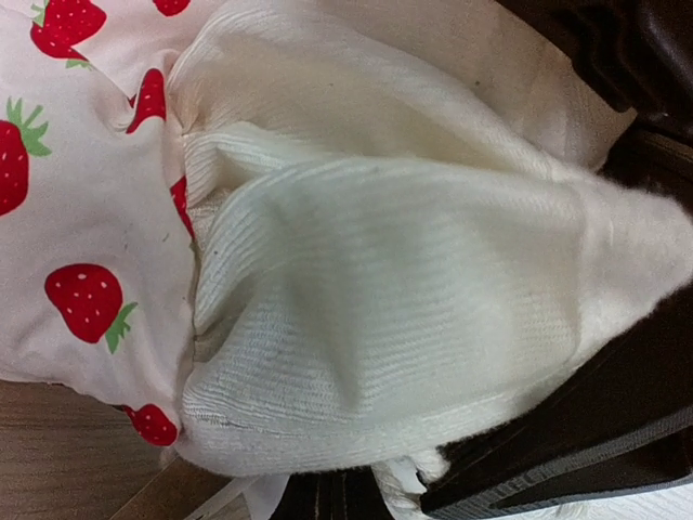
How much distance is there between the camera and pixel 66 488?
0.240ft

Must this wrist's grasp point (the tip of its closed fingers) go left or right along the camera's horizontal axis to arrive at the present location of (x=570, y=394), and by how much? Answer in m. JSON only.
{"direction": "right", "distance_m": 0.040}

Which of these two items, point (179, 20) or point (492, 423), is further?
point (179, 20)

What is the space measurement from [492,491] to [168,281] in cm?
7.2

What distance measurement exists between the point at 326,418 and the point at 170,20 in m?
0.098

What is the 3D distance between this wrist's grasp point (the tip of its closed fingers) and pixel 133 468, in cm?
7.7

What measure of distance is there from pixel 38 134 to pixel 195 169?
0.030m

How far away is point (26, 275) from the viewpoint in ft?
0.157

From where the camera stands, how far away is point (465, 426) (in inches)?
1.93

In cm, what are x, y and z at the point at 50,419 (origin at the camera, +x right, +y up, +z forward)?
(-9.5, -5.5, 8.8)

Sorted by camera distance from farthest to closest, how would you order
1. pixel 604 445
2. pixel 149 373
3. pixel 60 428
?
pixel 60 428 → pixel 149 373 → pixel 604 445

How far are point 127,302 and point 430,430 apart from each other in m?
0.056

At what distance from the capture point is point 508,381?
0.158 ft

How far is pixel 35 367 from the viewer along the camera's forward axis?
54 millimetres

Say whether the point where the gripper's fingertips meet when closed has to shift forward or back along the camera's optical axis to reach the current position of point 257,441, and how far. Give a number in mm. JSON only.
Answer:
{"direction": "back", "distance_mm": 37}

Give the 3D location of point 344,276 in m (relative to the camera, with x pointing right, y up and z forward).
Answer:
(0.001, -0.003, 0.051)

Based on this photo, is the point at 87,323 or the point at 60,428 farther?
the point at 60,428

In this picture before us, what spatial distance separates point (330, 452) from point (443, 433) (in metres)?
0.018

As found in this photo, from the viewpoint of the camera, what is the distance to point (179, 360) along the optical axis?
63 millimetres

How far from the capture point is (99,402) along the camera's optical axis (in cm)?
11.5

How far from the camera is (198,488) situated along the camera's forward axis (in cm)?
6.7

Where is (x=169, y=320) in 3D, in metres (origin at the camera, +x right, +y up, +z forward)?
(-0.031, -0.012, 0.062)

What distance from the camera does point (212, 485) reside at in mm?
67

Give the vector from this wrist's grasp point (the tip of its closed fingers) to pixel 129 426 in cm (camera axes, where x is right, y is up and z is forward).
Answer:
(-8.2, -1.6, 2.7)

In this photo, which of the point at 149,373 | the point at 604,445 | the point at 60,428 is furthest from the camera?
the point at 60,428

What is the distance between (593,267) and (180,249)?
0.224 feet

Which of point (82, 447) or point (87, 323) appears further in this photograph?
point (82, 447)
